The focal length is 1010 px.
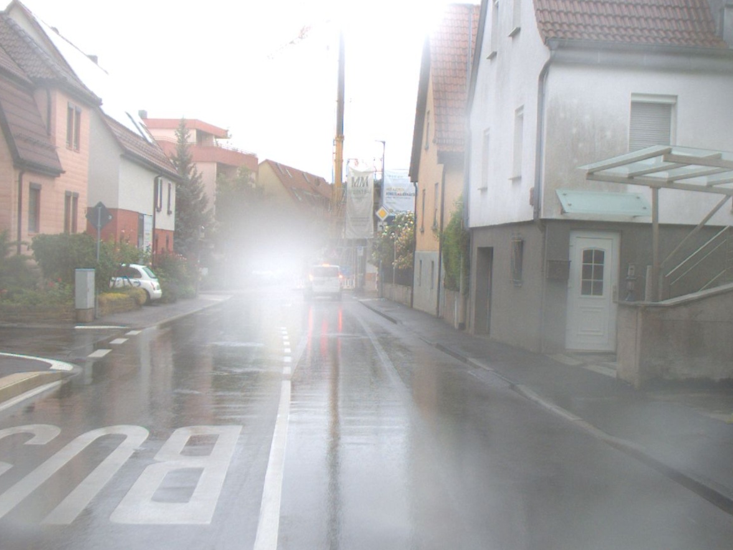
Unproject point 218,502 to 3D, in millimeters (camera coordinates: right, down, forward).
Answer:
(-974, 1435, 6678)

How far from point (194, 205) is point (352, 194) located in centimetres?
1192

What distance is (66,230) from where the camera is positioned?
33815mm

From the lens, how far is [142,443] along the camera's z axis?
29.0ft

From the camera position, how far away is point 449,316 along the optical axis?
2954cm

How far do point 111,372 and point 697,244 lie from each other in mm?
17214

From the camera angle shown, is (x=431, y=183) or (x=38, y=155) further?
(x=431, y=183)

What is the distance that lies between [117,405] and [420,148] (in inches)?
640

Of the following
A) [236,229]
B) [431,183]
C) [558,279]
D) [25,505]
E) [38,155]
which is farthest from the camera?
[236,229]

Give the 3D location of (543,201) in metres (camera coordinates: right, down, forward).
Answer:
(3.17, -1.25, 17.87)

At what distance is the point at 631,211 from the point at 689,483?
10392 millimetres

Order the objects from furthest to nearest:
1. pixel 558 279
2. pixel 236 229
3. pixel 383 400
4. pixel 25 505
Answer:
pixel 236 229, pixel 383 400, pixel 558 279, pixel 25 505

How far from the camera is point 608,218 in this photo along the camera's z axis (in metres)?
18.0

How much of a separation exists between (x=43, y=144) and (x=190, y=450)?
2461cm

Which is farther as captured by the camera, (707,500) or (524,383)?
(524,383)

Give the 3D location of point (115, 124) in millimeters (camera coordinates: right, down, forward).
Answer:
(-11072, -6342, 44721)

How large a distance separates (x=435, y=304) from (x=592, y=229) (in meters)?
15.4

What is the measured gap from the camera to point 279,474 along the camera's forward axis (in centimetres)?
756

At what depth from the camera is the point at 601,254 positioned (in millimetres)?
18082

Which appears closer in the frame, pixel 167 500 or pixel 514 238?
pixel 167 500

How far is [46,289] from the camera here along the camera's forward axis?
31.2m

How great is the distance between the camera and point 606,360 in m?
16.0

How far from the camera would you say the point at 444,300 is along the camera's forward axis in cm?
3188
